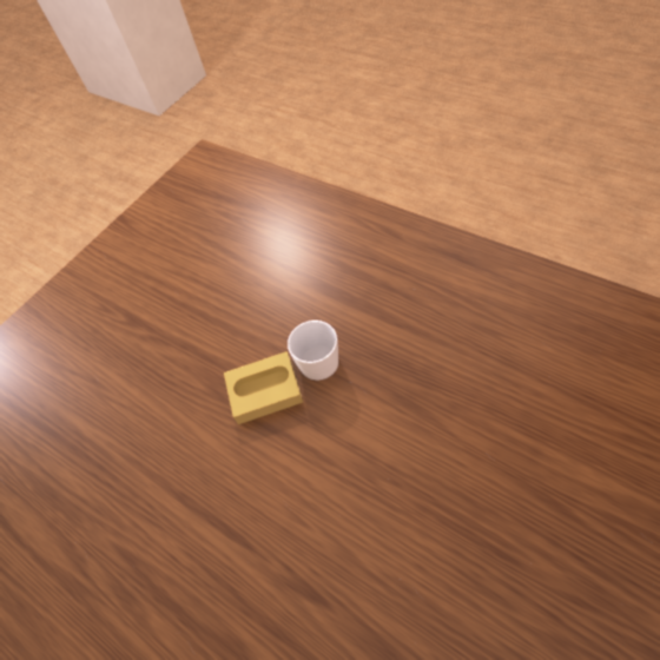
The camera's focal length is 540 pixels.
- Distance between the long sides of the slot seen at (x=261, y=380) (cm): 2.7
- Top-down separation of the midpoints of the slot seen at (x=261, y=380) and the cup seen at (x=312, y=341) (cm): 7.8
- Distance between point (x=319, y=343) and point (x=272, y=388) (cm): 9.1
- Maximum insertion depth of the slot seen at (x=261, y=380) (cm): 1.3
